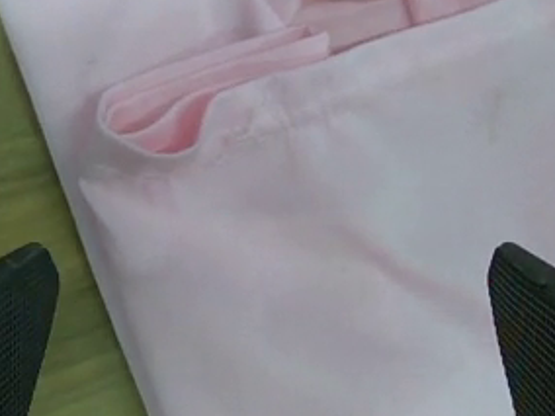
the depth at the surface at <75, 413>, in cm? 23.0
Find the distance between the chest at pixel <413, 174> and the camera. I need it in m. 0.269
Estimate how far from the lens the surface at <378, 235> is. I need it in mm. 265
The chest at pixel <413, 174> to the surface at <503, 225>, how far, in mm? 45
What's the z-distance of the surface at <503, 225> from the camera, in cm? 28.6
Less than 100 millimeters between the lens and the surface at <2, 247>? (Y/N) N
